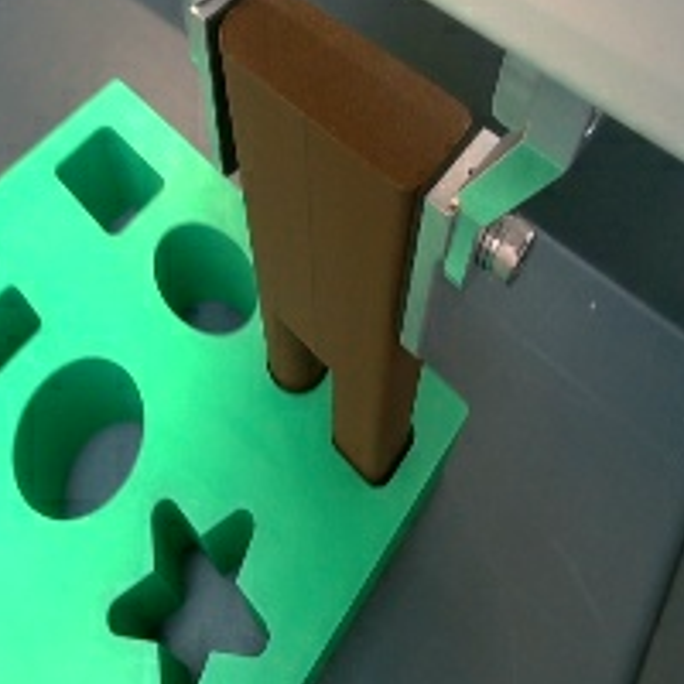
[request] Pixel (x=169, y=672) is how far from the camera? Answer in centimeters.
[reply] 19.0 cm
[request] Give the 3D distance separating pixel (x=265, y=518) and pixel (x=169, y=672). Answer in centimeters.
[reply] 5.4 cm
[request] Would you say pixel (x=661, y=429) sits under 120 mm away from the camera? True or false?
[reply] false
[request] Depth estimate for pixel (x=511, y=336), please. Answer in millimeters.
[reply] 295 mm
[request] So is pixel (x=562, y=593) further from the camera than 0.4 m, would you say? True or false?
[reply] false
